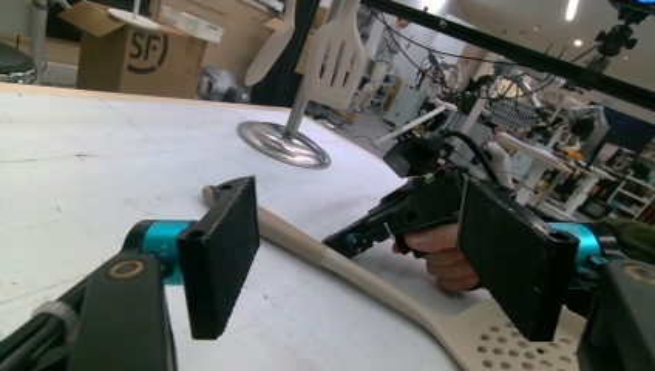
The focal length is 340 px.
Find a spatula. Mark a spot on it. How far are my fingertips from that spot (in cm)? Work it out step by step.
Where the fingertips would meet: at (356, 207), depth ~ 11.4 cm
Spatula: at (337, 53), depth ~ 39.3 cm
Forward = object depth - fingertip depth = 39.3 - 11.4 = 27.9 cm
Right of the fingertips ~ 0.2 cm
Down from the fingertips ~ -16.2 cm
Total distance = sqrt(forward**2 + right**2 + down**2) = sqrt(27.9**2 + 0.2**2 + (-16.2)**2) = 32.3 cm
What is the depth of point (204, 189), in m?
0.303
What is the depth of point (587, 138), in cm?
331.4
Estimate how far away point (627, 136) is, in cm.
430.8
